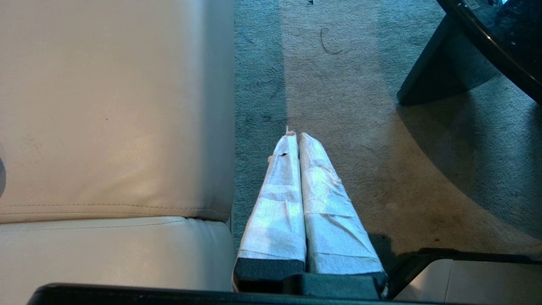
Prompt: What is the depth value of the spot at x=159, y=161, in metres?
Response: Its depth is about 0.255m.

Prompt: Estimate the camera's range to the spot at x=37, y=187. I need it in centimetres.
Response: Roughly 24.7cm.

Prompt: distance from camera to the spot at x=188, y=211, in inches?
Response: 10.2in, roughly.

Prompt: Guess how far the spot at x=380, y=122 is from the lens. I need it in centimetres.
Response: Approximately 70.7cm.

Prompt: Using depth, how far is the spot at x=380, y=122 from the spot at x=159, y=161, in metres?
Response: That's roughly 0.602m.

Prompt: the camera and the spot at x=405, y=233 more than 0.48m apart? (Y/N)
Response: Y

